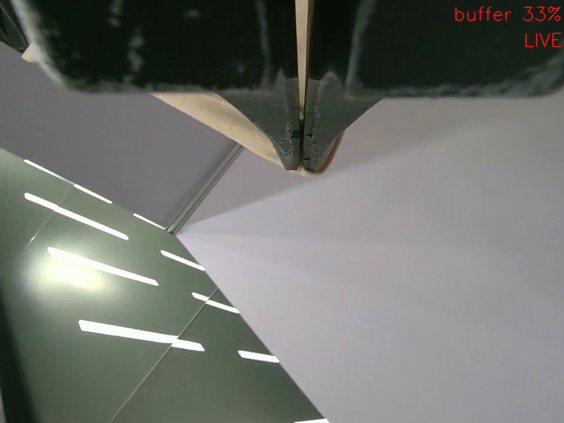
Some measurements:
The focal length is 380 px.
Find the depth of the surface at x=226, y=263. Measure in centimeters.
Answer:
I'd say 115.3 cm.
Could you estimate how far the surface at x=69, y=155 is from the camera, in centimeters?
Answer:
Depth: 118.5 cm.
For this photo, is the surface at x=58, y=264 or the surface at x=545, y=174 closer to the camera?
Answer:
It's the surface at x=545, y=174.
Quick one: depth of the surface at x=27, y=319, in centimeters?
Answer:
I'd estimate 292.3 cm.
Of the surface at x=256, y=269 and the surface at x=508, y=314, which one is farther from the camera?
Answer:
It would be the surface at x=256, y=269.
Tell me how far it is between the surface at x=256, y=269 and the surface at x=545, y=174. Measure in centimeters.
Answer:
I get 74.4 cm.
